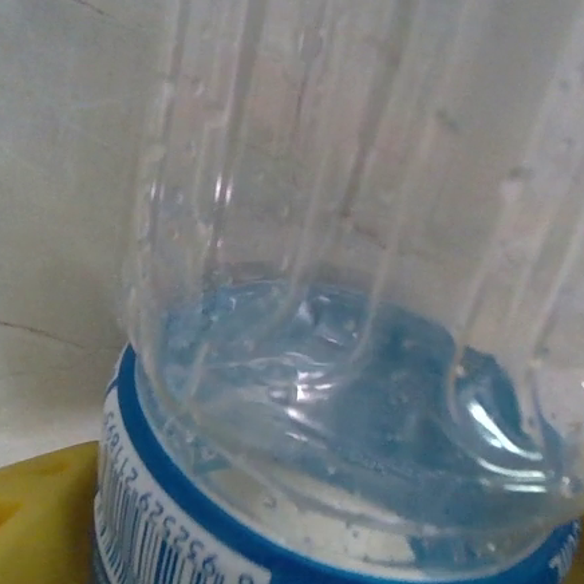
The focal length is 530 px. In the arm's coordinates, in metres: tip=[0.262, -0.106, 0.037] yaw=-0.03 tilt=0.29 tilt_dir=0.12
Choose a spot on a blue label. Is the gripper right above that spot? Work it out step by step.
Blue label: pixel (342, 350)
Spot straight below the gripper: (282, 399)
Error right in the picture: about 0.006 m
Error up in the picture: about 0.022 m
Picture right, in the arm's axes = (cos(yaw), sin(yaw)) = (cos(-0.03), sin(-0.03)) = (1.000, -0.030)
Picture up, in the arm's axes = (-sin(yaw), cos(yaw)) = (0.030, 1.000)
Move = error right * picture right + error up * picture up = 0.006 * (1.000, -0.030) + 0.022 * (0.030, 1.000) = (0.007, 0.022) m
New position = tip + move = (0.262, -0.106) + (0.007, 0.022) = (0.269, -0.084) m
Length of the move = sqrt(0.007^2 + 0.022^2) = 0.023 m
Lined up (within 0.02 m)? 0.023 >= 0.02, so no
